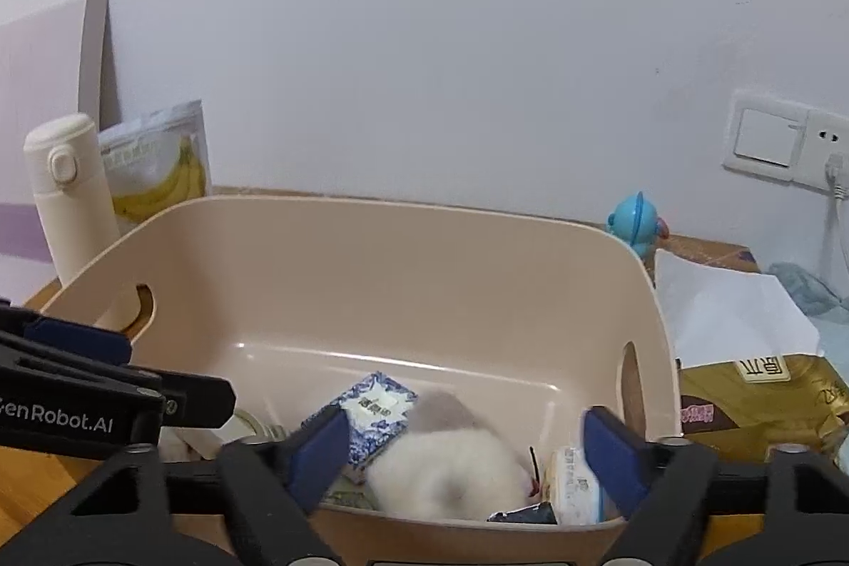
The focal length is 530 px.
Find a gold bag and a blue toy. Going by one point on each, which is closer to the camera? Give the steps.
Gold bag: pixel (765, 398), depth ≈ 25.7 cm
Blue toy: pixel (636, 220), depth ≈ 47.4 cm
Compare the depths: 25.7 < 47.4
Closer to the camera: gold bag
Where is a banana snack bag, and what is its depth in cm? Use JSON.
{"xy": [158, 170], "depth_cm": 41.1}
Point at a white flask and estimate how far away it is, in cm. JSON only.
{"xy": [73, 191], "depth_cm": 30.4}
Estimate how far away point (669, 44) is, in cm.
47.0
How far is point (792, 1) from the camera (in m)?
0.413
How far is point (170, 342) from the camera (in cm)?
31.4
